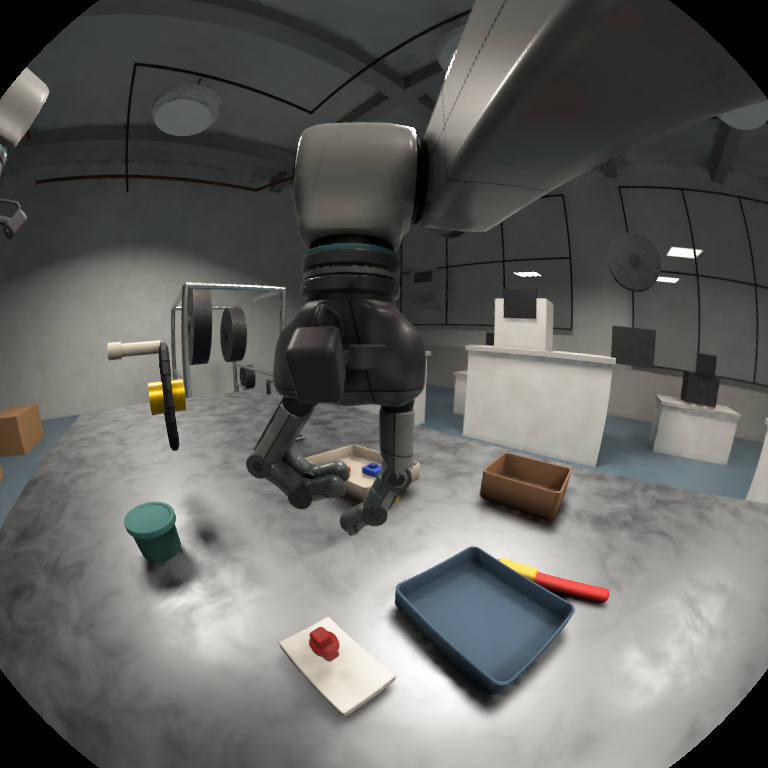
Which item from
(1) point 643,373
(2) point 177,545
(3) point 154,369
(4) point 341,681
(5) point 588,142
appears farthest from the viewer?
(3) point 154,369

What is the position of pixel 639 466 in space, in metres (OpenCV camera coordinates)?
(2.483, 0.802, 1.941)

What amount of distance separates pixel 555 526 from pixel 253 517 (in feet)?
1.405

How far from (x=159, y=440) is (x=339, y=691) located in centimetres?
71.5

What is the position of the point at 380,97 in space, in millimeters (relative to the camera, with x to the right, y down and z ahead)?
(-46, -3754, 2444)

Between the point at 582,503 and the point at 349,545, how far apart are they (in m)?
0.371

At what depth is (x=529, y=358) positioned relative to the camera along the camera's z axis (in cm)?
249.3

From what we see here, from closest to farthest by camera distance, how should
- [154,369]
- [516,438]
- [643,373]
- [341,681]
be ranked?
1. [341,681]
2. [516,438]
3. [643,373]
4. [154,369]

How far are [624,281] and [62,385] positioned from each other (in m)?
7.737

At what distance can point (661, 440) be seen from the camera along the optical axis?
2.123m

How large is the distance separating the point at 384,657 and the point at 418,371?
0.232 m

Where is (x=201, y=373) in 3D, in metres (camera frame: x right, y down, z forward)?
(-3.322, -0.191, 4.525)

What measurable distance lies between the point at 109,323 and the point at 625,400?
28.184ft

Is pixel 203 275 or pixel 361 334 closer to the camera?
pixel 361 334

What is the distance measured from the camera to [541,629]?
0.543 feet

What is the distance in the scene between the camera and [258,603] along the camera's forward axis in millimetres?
205

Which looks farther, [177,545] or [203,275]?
[203,275]

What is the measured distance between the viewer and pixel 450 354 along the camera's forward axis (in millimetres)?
5990

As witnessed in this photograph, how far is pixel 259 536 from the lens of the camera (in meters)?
0.311

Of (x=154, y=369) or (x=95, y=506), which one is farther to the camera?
(x=154, y=369)

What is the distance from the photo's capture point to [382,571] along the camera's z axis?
10.64 inches

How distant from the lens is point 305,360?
0.093 metres

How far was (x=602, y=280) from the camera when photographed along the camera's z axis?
142.15 inches
